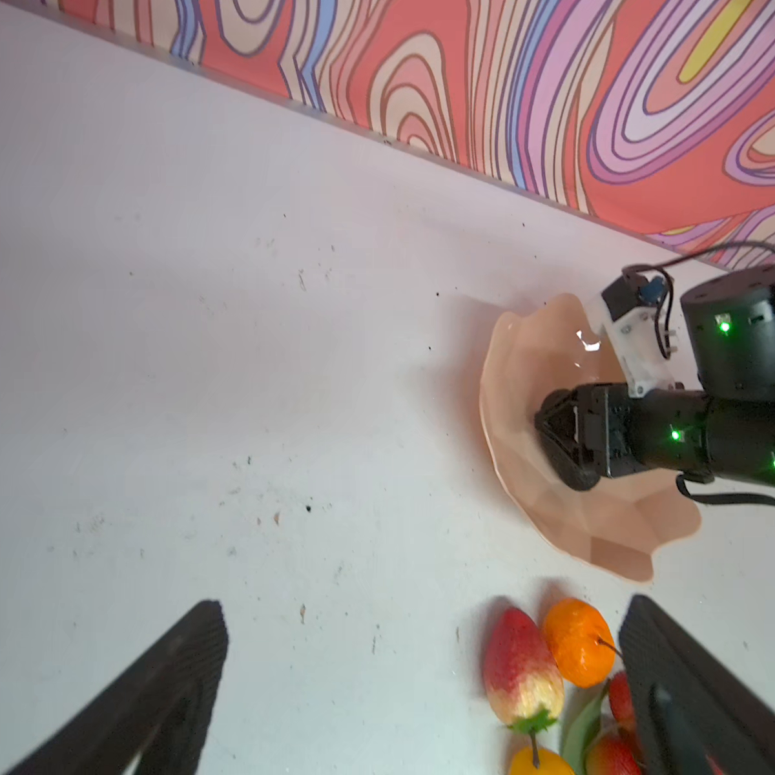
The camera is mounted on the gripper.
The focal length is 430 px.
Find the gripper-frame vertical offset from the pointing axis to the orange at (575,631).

down by 227 mm

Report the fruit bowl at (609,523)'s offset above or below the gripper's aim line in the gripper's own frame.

down by 207 mm

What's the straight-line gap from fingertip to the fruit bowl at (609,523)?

370 mm

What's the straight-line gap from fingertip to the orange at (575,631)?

304 mm

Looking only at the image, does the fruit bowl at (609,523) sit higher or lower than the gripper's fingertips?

higher

